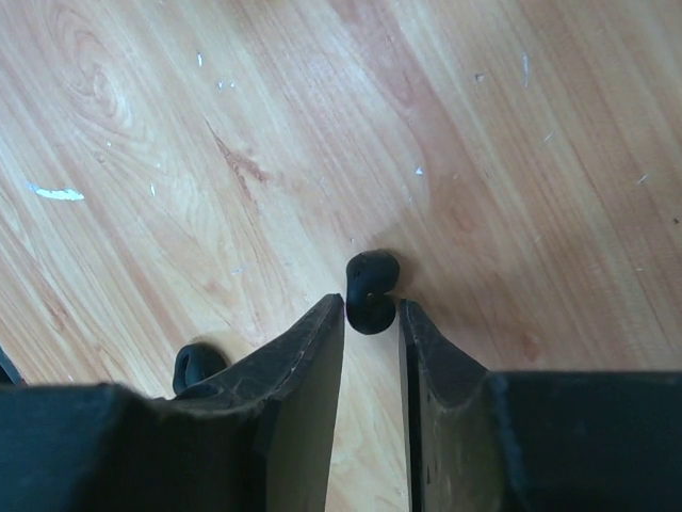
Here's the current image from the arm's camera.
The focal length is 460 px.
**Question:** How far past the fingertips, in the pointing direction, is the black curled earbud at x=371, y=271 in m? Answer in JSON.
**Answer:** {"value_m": 0.005}

